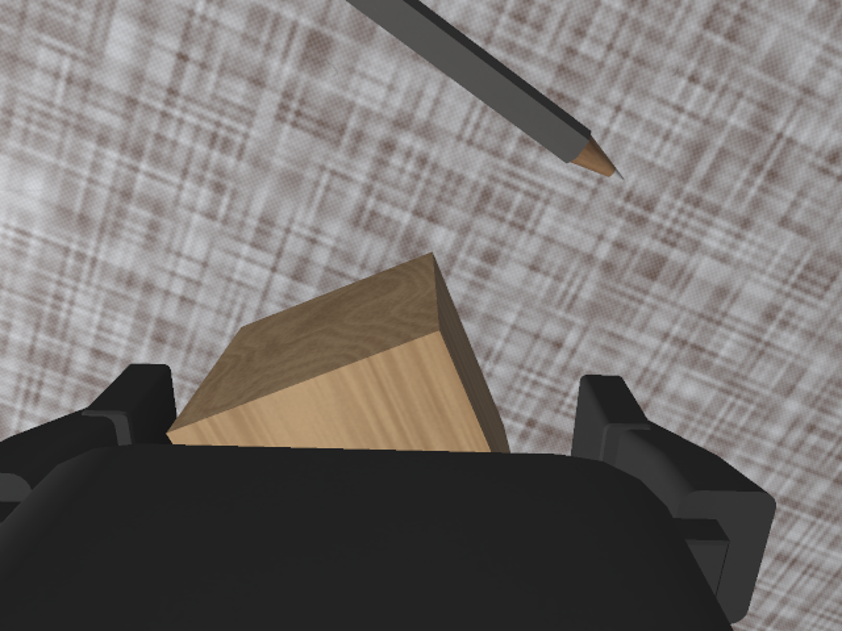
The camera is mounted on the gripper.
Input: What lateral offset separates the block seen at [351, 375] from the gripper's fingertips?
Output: left by 0.3 cm
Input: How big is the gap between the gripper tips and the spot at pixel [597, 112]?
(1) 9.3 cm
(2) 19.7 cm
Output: 1
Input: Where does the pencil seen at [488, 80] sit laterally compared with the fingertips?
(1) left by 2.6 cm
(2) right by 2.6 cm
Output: 2
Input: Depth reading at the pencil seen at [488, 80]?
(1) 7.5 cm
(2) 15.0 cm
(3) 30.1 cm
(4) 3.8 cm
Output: 2
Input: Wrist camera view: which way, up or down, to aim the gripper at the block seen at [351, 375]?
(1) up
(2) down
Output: 1
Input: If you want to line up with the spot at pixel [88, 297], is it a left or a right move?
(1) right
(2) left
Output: 2
